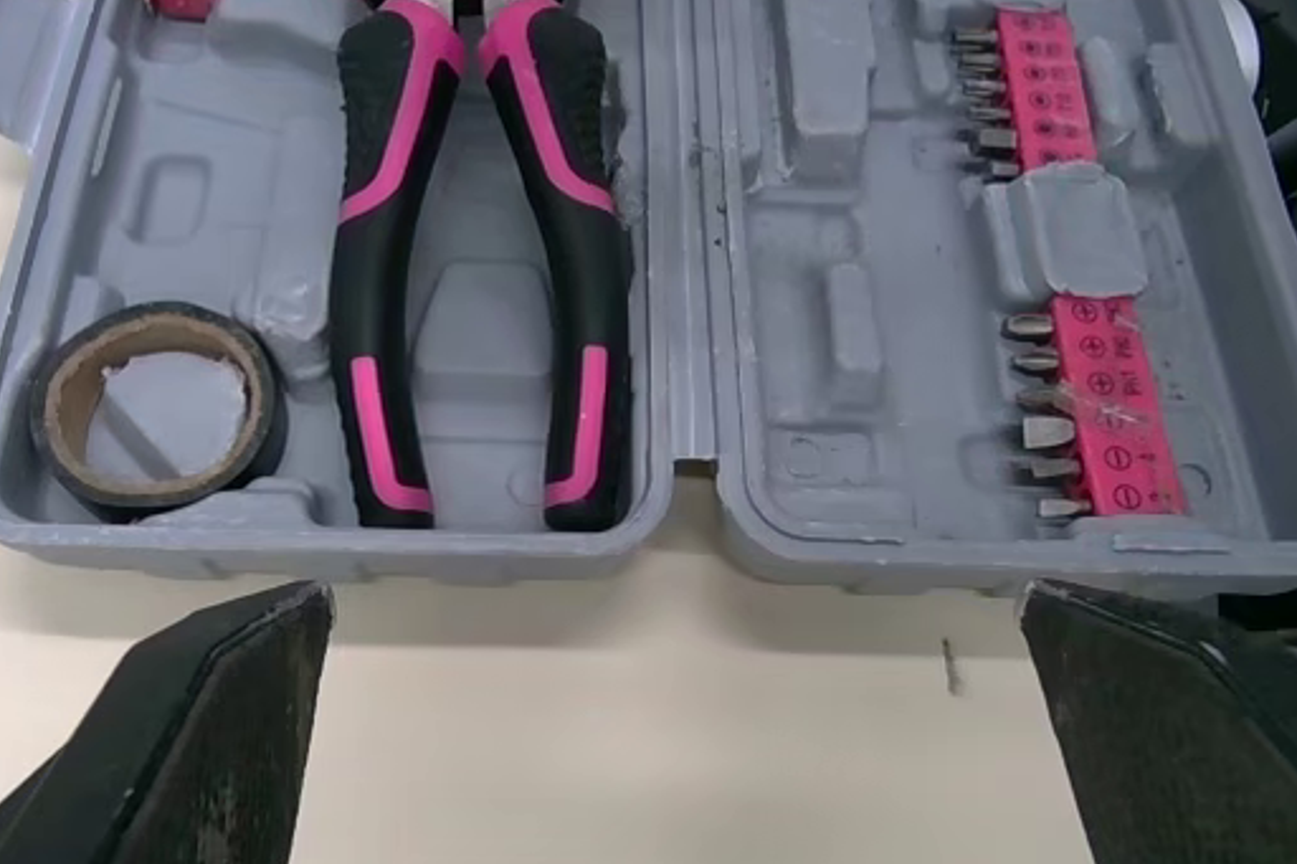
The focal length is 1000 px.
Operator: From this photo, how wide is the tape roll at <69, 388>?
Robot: About 4.2 centimeters.
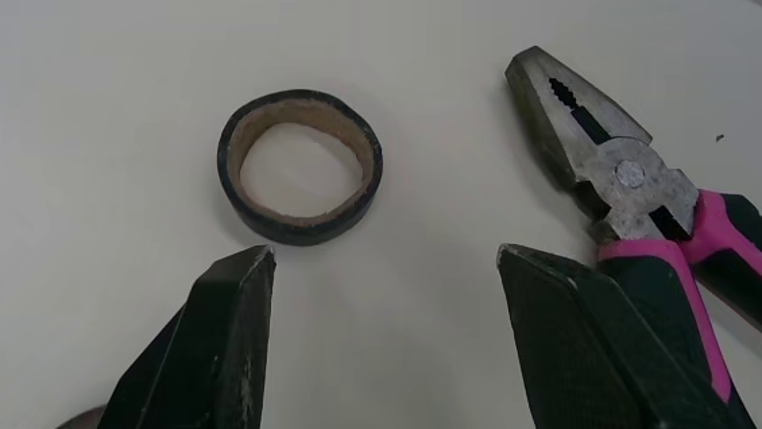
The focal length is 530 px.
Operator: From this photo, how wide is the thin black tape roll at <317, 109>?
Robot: About 4.2 centimeters.
